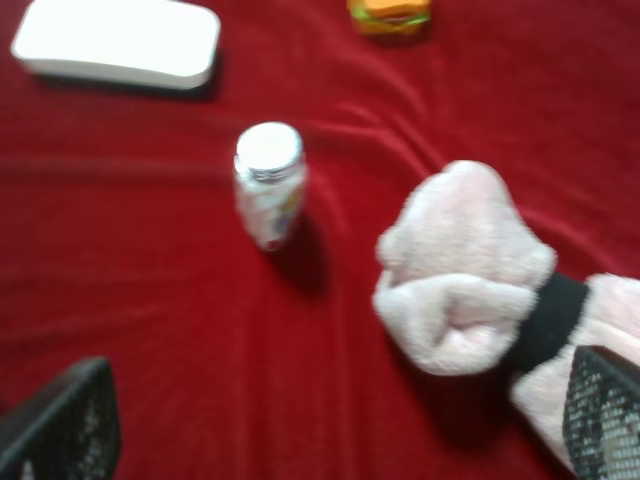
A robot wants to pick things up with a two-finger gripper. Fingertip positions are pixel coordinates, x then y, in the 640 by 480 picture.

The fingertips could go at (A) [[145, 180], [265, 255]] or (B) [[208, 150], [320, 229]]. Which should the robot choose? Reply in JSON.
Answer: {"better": "B", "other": "misses"}

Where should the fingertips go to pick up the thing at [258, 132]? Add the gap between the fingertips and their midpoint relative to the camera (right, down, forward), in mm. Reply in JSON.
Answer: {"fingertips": [[217, 181], [322, 179]], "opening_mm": 58, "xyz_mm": [-29, -34, 342]}

